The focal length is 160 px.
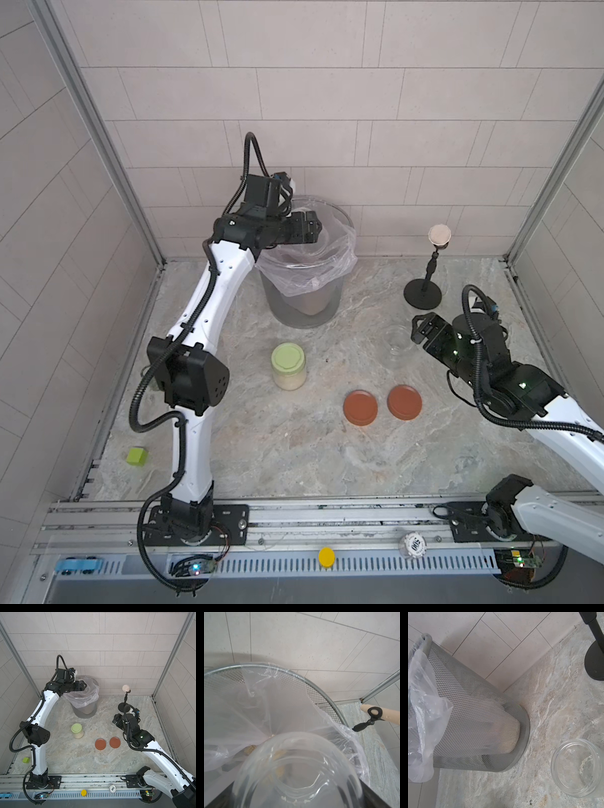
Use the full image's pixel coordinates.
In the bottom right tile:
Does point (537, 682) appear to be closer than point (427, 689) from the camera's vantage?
No

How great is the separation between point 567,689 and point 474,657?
32.2cm

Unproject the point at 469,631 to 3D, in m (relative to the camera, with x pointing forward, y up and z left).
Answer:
(0.510, 0.203, 0.093)

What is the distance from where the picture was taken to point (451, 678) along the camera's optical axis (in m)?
0.33

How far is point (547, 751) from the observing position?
0.39 metres

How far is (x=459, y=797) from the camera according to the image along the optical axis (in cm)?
62.0

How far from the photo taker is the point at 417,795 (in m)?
0.79

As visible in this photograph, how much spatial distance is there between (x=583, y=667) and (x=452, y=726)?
328 mm

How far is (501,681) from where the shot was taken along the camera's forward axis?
0.64 m

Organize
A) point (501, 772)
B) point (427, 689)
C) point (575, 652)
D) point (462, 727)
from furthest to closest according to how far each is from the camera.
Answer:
point (501, 772)
point (575, 652)
point (462, 727)
point (427, 689)

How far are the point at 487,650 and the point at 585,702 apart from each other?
1.136 feet

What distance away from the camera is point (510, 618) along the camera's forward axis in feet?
1.58

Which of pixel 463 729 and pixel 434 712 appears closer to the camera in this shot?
pixel 434 712

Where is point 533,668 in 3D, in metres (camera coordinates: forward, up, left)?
(0.550, 0.128, -0.096)

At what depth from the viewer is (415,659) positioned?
0.952 ft

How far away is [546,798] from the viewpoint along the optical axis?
34.1cm

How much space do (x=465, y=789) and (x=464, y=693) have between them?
0.40 metres
